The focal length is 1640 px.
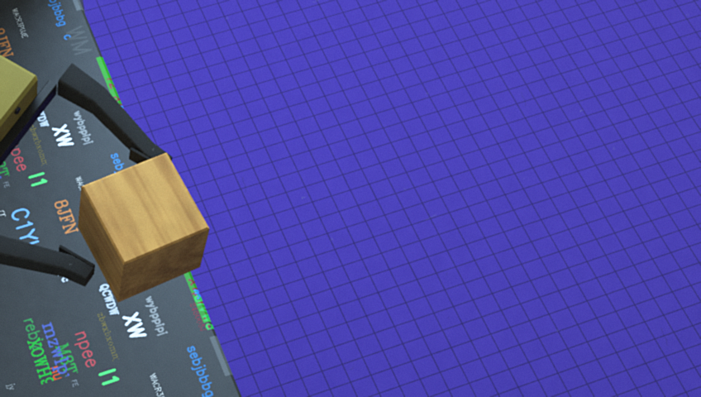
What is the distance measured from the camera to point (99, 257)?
100.4 cm

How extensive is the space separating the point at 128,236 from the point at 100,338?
0.230 metres

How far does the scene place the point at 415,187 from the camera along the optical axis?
81.06 inches

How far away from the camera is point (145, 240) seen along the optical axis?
967mm

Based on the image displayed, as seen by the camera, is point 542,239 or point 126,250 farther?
point 542,239

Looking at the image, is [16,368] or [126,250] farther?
[16,368]

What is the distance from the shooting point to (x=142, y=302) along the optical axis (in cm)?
119.5

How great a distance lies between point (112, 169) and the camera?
4.151 feet

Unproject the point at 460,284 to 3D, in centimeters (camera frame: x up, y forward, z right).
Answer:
(-10.3, 197.6, 13.2)

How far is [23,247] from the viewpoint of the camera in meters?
0.973

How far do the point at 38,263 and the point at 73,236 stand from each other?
257mm

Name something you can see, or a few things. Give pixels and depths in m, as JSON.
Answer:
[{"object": "cube", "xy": [142, 227], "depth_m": 0.971}]

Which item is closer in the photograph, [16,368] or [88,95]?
[88,95]

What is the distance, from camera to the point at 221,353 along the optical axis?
117.2 centimetres

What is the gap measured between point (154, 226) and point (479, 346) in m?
1.002

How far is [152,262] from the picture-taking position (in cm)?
97.8

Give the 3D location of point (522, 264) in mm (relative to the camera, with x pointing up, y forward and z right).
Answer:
(-80, 1994, 208)

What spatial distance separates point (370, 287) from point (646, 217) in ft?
1.179
